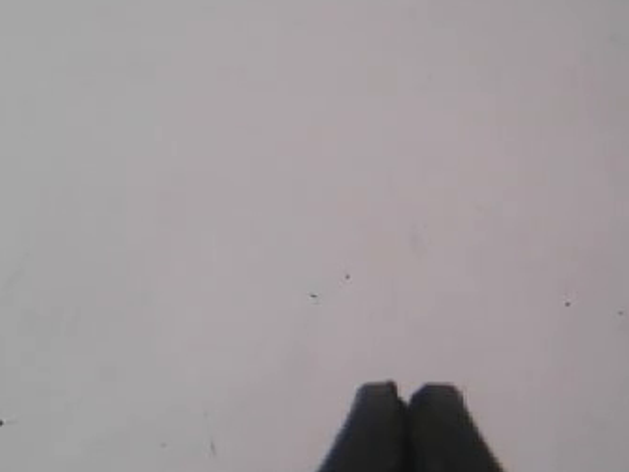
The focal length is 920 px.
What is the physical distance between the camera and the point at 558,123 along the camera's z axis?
412 millimetres

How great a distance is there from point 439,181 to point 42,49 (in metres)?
0.211

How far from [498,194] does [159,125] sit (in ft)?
0.496

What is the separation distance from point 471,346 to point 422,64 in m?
0.185

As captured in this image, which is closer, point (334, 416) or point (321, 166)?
point (334, 416)

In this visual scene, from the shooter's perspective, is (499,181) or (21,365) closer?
(21,365)

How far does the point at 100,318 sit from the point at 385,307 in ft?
0.318

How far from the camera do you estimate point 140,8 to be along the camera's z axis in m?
0.493

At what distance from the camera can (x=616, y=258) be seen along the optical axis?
1.130ft

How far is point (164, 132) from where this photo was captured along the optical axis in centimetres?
40.9

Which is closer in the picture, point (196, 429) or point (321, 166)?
point (196, 429)

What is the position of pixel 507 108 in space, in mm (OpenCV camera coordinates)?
(89, -59, 422)

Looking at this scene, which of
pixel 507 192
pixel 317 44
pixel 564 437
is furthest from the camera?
pixel 317 44

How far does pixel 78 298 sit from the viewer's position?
332 millimetres

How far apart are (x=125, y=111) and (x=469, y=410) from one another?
0.216m

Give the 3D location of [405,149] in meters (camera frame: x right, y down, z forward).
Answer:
(0.039, -0.038, 0.398)

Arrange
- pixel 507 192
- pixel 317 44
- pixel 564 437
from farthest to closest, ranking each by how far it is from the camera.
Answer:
pixel 317 44 > pixel 507 192 > pixel 564 437

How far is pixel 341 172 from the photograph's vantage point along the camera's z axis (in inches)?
15.17

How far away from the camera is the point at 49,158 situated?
0.394 metres

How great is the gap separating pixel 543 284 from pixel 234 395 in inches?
4.67

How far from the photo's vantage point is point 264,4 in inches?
19.57

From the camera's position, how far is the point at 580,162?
0.389m

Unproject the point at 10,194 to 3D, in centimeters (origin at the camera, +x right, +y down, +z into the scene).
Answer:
(-11.8, -1.6, 37.6)
